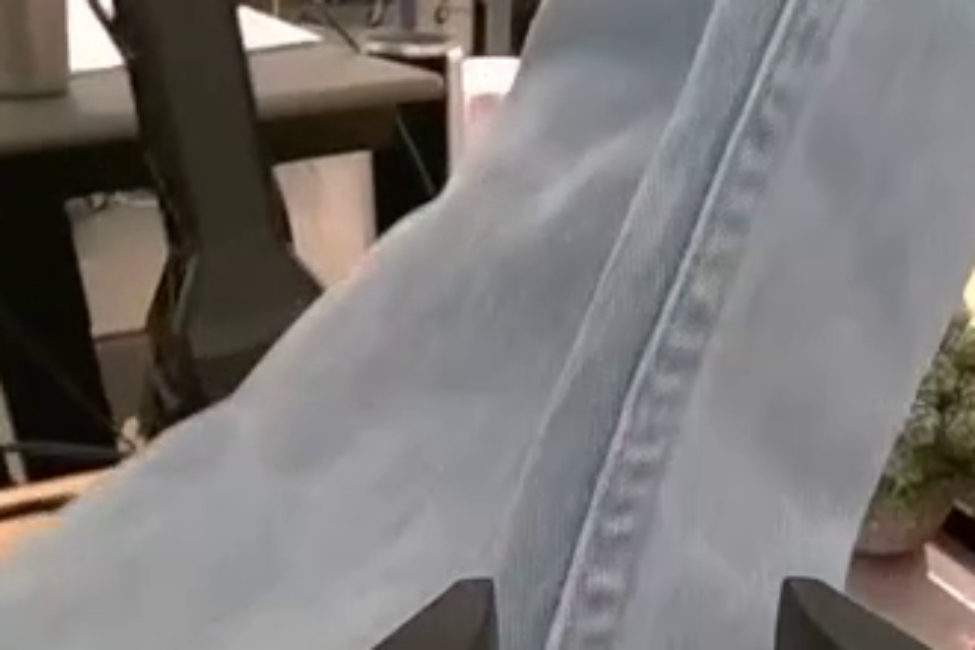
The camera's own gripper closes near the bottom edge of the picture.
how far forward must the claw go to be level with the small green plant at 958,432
about 325 millimetres
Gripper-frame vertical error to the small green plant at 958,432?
down 88 millimetres
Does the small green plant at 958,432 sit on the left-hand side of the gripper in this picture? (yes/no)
no
